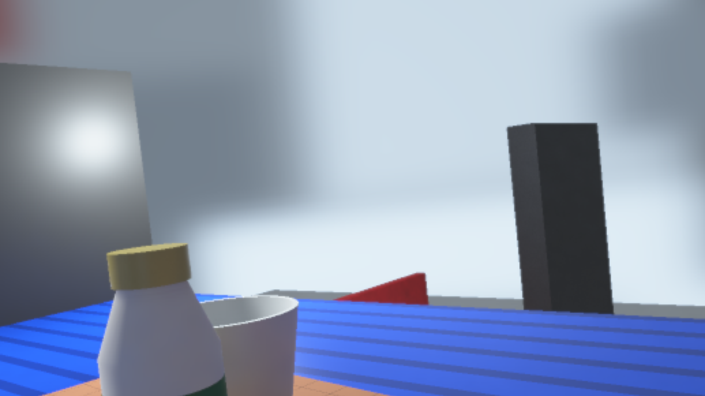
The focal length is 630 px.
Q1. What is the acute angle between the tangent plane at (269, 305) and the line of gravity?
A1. 11 degrees.

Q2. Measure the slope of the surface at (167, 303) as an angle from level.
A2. 68 degrees.

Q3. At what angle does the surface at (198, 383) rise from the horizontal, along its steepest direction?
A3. 90 degrees.

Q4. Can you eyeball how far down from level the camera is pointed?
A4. 2 degrees.

